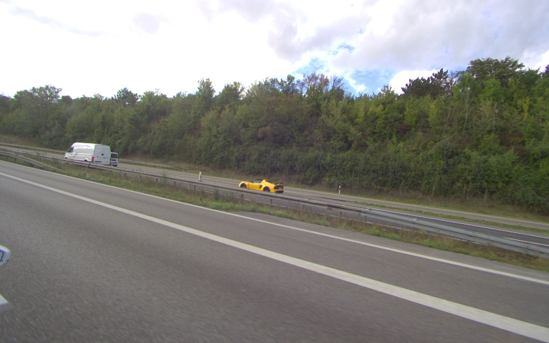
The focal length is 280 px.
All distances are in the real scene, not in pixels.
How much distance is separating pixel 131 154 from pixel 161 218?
5378 cm

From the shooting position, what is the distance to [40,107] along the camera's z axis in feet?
241

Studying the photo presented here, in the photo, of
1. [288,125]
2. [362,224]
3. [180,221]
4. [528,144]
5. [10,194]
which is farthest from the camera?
[288,125]

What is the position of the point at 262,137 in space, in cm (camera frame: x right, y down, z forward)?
(-235, -672, 4789)

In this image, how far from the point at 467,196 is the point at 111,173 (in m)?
36.0

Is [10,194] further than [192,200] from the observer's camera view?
No

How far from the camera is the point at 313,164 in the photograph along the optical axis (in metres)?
39.0

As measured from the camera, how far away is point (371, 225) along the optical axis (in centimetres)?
1286

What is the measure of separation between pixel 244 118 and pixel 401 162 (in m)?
28.0

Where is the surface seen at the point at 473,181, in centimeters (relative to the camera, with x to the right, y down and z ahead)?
(2229, 25, 3172)

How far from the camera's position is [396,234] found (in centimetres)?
1175

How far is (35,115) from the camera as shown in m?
70.7

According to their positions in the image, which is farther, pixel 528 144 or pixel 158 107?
pixel 158 107

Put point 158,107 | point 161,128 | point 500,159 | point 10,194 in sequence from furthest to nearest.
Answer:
1. point 158,107
2. point 161,128
3. point 500,159
4. point 10,194

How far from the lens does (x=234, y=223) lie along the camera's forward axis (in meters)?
8.85

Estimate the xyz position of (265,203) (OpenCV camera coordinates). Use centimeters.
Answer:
(-57, 131, 1563)

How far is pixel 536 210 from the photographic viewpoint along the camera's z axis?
28.0 meters

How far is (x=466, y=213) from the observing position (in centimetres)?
2486

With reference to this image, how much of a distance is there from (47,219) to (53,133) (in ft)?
264

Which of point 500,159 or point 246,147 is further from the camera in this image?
point 246,147

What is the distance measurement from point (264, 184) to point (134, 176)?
1007cm

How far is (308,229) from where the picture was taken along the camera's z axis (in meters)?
9.68

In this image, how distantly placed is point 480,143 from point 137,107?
67.9 m
